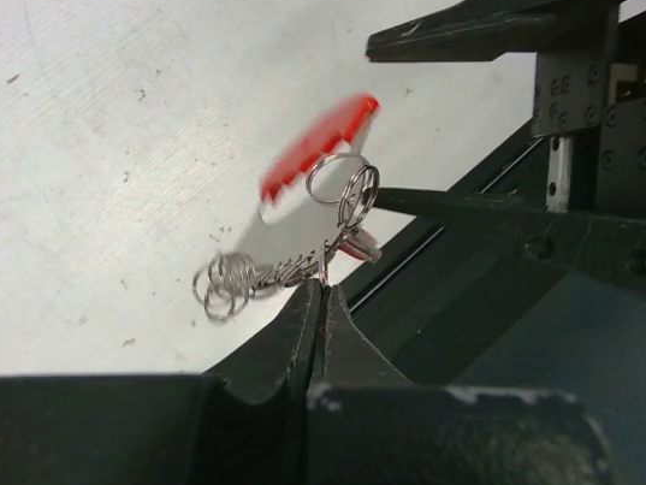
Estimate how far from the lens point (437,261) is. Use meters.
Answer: 0.506
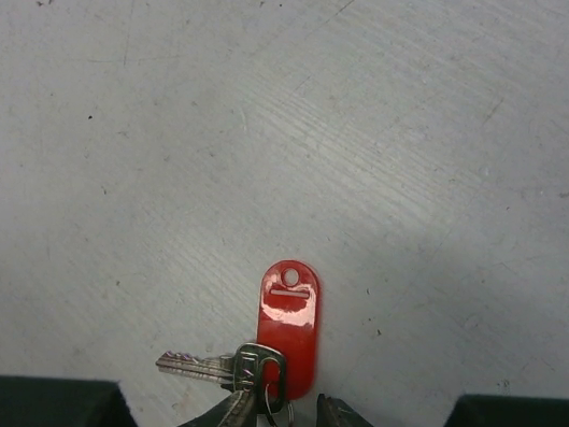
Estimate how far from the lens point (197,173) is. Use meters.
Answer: 0.164
